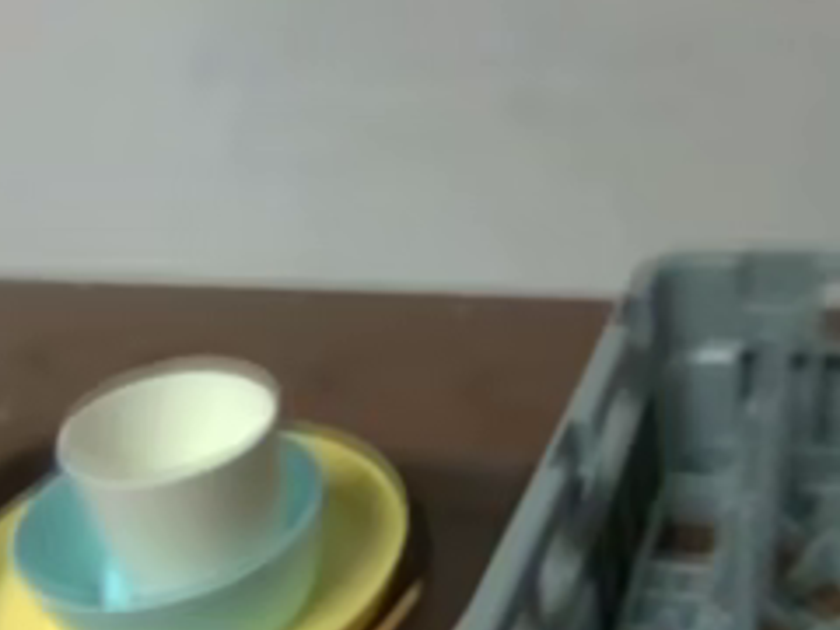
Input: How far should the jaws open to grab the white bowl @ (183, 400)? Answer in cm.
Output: About 7.0 cm.
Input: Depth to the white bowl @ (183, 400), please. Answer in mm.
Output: About 424 mm.
